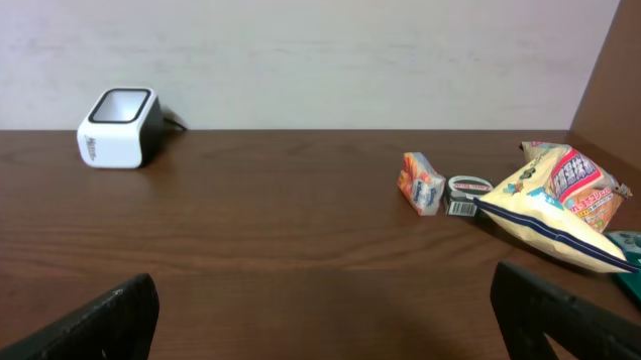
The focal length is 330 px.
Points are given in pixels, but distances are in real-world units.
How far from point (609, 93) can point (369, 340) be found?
1.991 ft

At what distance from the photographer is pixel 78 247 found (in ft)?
1.091

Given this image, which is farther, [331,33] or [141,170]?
[331,33]

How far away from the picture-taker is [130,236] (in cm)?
35.0

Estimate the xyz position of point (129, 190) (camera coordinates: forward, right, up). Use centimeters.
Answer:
(42.5, -25.1, -1.3)

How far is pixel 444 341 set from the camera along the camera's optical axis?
10.27 inches

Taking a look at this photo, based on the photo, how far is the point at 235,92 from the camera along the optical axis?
559mm

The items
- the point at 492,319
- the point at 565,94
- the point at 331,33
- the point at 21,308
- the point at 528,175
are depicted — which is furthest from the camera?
the point at 565,94

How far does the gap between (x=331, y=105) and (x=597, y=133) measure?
1.554 ft

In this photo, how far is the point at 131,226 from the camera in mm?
364

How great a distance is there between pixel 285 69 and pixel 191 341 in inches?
16.84

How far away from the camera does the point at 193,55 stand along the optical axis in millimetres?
526

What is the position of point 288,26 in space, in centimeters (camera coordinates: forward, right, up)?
(51.1, -5.1, 24.1)

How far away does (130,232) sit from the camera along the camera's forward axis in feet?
1.169

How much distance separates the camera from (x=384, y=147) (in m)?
0.558

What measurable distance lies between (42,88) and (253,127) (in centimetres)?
35.3

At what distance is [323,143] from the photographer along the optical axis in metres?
0.565

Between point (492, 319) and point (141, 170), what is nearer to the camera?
point (492, 319)

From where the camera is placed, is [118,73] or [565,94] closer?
[118,73]

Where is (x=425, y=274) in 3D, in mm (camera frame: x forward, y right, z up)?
(321, 103, -93)

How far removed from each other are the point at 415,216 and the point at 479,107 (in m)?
0.318

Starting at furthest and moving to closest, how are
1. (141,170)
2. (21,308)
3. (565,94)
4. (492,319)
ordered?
1. (565,94)
2. (141,170)
3. (21,308)
4. (492,319)

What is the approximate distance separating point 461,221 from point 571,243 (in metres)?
0.113
